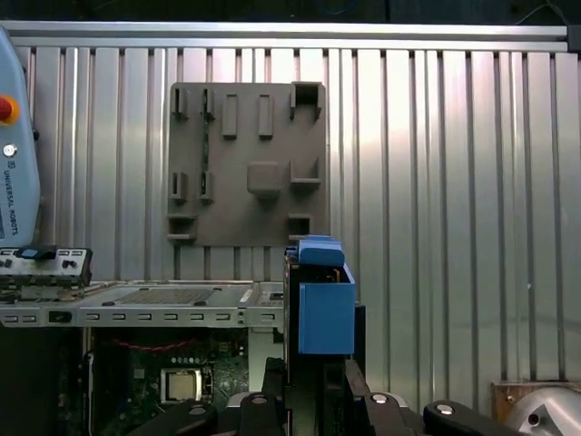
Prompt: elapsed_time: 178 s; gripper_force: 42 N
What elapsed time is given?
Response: 178 s

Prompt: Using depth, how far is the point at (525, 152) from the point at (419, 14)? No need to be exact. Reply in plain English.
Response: Close to 112 cm.

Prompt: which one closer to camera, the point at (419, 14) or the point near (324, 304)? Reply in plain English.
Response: Going with the point near (324, 304).

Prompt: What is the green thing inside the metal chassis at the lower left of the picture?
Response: A circuit board

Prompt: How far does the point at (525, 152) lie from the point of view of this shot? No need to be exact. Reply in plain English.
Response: It's roughly 49 cm from the lens.

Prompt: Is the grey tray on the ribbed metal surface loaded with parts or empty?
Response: The grey tray looks empty.

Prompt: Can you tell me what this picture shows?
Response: A robot gripper with blue parts is seen over a ribbed metal work surface, with a grey moulded tray, an opened computer chassis with a green circuit board, and part of a light blue robot control device nearby.

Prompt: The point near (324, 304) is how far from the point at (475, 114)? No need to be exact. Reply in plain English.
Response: Best guess: 48 cm.

